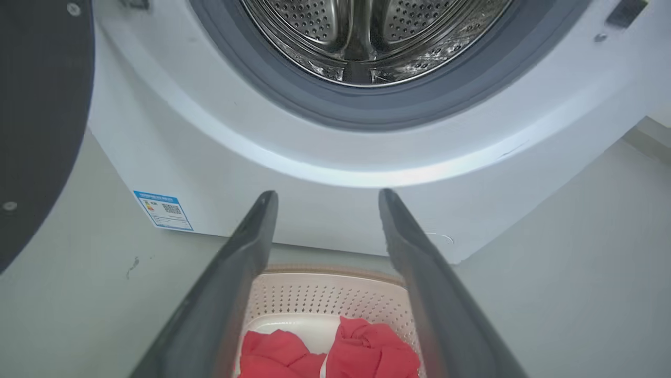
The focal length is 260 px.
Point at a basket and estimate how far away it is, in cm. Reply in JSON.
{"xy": [301, 294], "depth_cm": 39.6}
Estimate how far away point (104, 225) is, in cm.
49.6
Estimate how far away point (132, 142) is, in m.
0.316
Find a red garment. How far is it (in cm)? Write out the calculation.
Position in the image: (369, 355)
Opposite edges: (332, 347), (410, 347)
Apparent size = 410 - 332 = 78 px
Real size ≈ 11.2 cm
Distance from the camera = focal length · real size / apparent size = 260 · 11.2 / 78 = 37.3 cm
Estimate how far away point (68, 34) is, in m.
0.173
